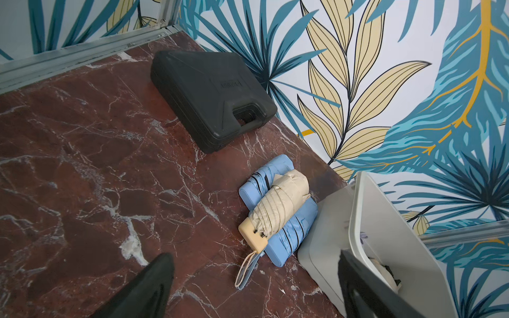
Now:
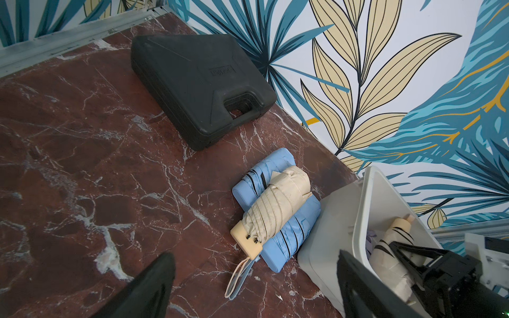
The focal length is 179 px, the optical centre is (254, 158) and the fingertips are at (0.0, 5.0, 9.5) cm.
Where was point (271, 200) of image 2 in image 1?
[275, 199]
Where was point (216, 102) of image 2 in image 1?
[226, 110]
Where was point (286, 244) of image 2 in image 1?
[288, 241]
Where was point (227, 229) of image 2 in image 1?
[235, 226]
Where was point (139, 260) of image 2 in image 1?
[158, 249]
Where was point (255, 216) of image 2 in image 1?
[261, 213]
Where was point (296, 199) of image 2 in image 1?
[297, 199]
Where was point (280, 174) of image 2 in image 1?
[282, 176]
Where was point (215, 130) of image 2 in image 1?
[226, 134]
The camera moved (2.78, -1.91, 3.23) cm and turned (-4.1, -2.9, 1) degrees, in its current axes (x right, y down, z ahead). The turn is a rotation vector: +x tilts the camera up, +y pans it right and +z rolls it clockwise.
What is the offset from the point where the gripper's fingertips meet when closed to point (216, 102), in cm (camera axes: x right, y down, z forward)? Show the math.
Same point in image 1: (226, 110)
Lens distortion: small
With the camera's turn undone = (226, 110) rotated by (4.1, 2.9, -1) degrees = (234, 97)
Shift in x = 234 - 216 = 18 px
Pixels from centre = 234 - 254 = -20 px
Depth = (focal length · move right - pixels from centre · move ahead) / shift = (179 · 2.78 - (-20) · 3.23) / 18 = (497.62 - (-64.6)) / 18 = 562.22 / 18 = 31.2 cm
Right of the camera ≈ -6.6 cm
Down from the camera ≈ -9.1 cm
From the fingertips = (right, down, depth) - fingertips = (-6.6, -9.1, 31.2) - (0.0, 5.0, 9.5) = (-6.6, -14.1, 21.7) cm
Between the fingers? no
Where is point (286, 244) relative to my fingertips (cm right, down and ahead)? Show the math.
Same point in image 1: (288, 241)
Lens distortion: small
With the camera's turn undone = (288, 241) rotated by (4.1, 2.9, -1) degrees = (298, 226)
Shift in y = 226 - 244 = -18 px
Pixels from centre = 226 - 158 = 68 px
Depth = (focal length · move down - pixels from centre · move ahead) / shift = (179 · (-1.91) - 68 · 3.23) / (-18) = (-341.89 - 219.64) / (-18) = -561.53 / (-18) = 31.2 cm
Right of the camera ≈ 5.8 cm
Down from the camera ≈ 14.2 cm
From the fingertips = (right, down, depth) - fingertips = (5.8, 14.2, 31.2) - (0.0, 5.0, 9.5) = (5.8, 9.2, 21.7) cm
Between the fingers? no
